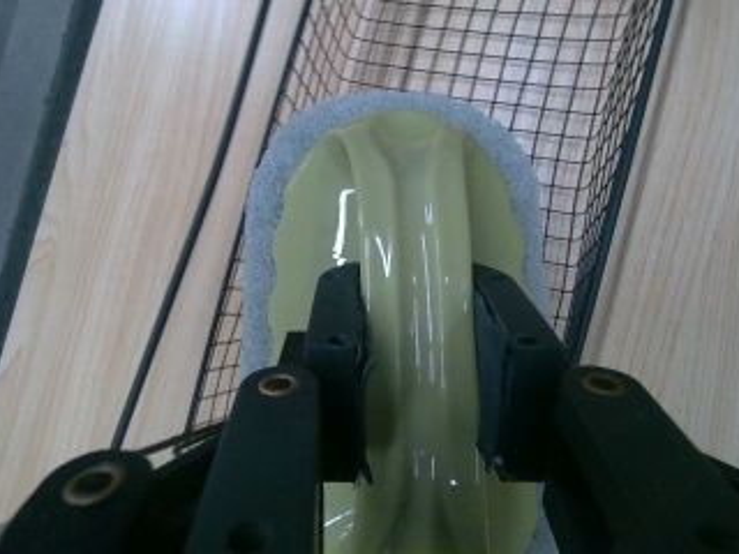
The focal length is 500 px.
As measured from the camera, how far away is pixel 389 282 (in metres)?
0.09

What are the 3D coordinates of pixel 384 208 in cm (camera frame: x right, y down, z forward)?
(0.3, -1.3, 9.5)

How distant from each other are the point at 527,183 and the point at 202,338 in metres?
0.23

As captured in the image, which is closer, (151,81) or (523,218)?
(523,218)

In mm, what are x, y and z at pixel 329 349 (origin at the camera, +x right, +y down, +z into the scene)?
(-6, 11, 76)

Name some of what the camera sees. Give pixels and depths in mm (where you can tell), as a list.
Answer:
- basket mesh (585, 139)
- glossy handle (414, 301): 91 mm

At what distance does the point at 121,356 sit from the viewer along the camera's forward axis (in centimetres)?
33.1

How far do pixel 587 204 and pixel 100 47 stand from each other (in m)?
0.36

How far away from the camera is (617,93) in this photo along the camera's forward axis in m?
0.25

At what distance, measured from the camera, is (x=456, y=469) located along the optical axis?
86 millimetres

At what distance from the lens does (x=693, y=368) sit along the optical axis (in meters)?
0.23

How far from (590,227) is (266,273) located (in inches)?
7.11

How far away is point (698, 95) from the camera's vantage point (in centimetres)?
24.2

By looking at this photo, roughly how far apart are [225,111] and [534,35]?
7.57 inches

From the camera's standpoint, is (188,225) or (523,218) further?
(188,225)

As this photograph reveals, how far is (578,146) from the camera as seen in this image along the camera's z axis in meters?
0.26

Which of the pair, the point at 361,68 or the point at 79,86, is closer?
the point at 361,68

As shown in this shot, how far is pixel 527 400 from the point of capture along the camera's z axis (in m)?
0.08
